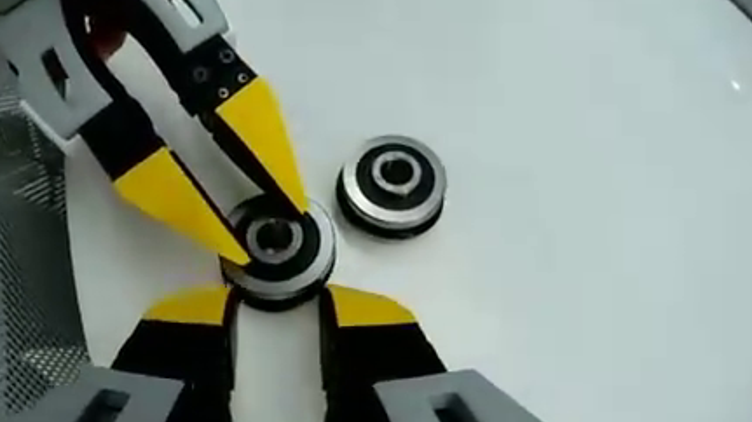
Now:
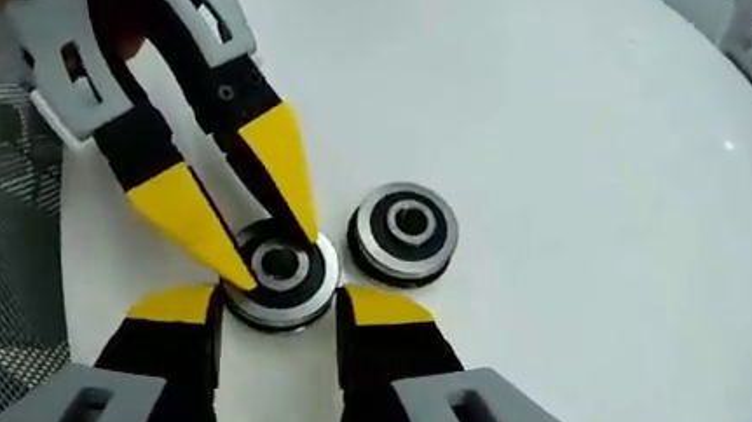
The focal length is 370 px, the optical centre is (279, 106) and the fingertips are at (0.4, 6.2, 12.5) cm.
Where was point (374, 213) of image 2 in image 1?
[359, 167]
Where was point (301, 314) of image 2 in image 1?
[300, 285]
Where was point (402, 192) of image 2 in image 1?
[386, 145]
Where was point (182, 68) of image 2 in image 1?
[160, 57]
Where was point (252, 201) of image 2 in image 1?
[242, 177]
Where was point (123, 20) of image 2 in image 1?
[96, 19]
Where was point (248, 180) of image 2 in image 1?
[235, 157]
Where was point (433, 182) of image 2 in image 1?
[421, 133]
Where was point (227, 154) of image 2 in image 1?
[213, 134]
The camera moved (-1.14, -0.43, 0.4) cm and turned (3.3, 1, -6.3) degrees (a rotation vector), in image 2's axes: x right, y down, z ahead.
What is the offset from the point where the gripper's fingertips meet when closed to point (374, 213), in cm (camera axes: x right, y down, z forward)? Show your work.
Match in image 1: (359, 167)
Lens distortion: too large to triangulate
Estimated depth ≈ 13.4 cm
Right of the camera ≈ 3.6 cm
Down from the camera ≈ 4.1 cm
From the fingertips = (right, down, depth) - fingertips = (3.6, 4.1, 13.4) - (0.4, 6.2, 12.5) = (3.2, -2.1, 0.9) cm
If I closed now, would that point be between the fingertips? no
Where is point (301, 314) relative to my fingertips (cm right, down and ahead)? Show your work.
Match in image 1: (300, 285)
Lens distortion: too large to triangulate
Estimated depth ≈ 10.5 cm
Right of the camera ≈ 0.7 cm
Down from the camera ≈ 6.7 cm
From the fingertips = (right, down, depth) - fingertips = (0.7, 6.7, 10.5) - (0.4, 6.2, 12.5) = (0.3, 0.5, -2.0) cm
If I closed now, would that point be between the fingertips? yes
